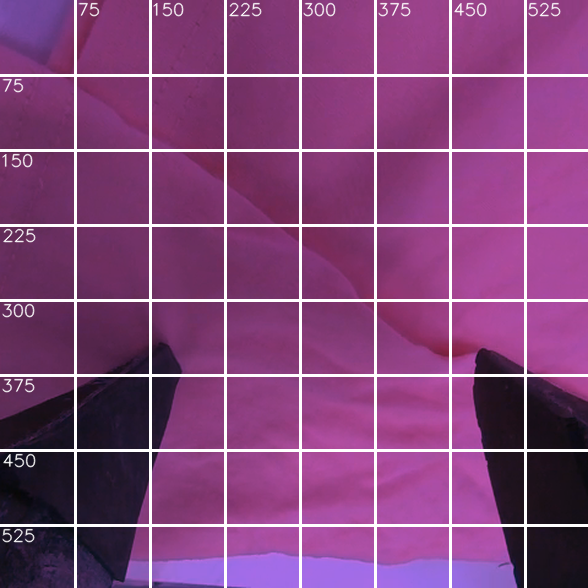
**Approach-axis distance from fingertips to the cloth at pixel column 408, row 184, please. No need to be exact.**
5 cm

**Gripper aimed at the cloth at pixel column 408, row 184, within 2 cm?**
No

